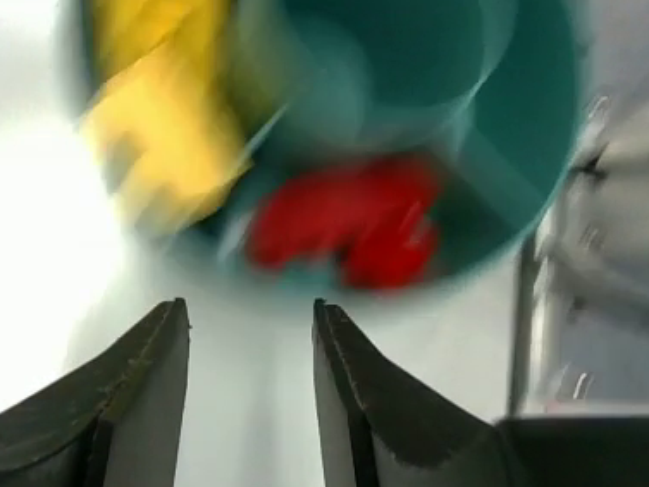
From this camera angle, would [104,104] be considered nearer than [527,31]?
Yes

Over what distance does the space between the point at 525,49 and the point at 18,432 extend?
199 millimetres

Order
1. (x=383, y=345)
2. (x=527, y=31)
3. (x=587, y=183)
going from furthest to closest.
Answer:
(x=587, y=183)
(x=383, y=345)
(x=527, y=31)

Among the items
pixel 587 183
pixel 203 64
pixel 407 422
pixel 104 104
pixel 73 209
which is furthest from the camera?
pixel 587 183

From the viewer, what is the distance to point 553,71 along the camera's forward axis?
21.4 centimetres

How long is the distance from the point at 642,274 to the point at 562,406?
68 millimetres

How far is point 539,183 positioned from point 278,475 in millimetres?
149

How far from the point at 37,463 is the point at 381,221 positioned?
16.2 centimetres

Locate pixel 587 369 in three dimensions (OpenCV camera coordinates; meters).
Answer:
(0.112, 0.054, 0.296)

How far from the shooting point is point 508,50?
0.231 m

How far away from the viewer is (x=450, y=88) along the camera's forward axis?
0.590ft

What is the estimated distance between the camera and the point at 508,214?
0.198m

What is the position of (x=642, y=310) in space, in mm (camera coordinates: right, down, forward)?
(138, 29, 303)

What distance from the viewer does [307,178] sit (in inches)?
8.27

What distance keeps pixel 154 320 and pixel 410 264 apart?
0.103 metres

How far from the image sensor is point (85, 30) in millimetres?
163

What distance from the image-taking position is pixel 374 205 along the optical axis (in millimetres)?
213

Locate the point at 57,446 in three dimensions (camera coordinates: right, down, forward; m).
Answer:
(-0.029, 0.022, 0.071)

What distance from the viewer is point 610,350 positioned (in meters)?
0.299

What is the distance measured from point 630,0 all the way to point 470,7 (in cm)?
17.0

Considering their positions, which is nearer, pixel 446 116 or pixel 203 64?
pixel 446 116

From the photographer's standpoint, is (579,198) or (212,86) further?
(579,198)

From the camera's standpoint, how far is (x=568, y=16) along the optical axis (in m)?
0.208
